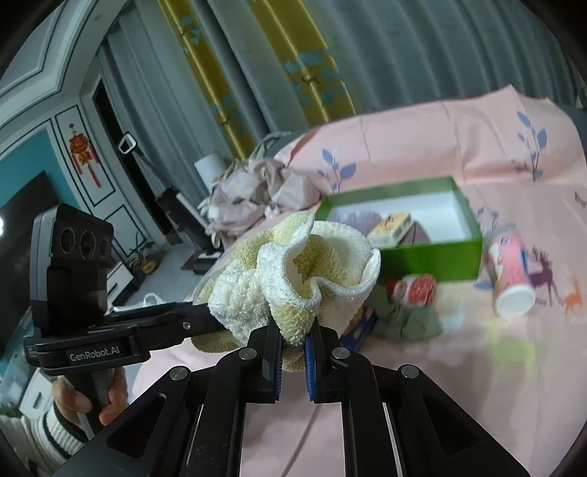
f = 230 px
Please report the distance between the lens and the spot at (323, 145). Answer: about 0.587 m
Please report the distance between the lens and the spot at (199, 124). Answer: about 1.142 m
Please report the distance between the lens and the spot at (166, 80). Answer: about 0.973 m
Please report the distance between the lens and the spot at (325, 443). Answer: about 0.158 m
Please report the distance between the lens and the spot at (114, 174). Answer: about 1.745 m
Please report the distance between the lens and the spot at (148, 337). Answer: about 0.088 m
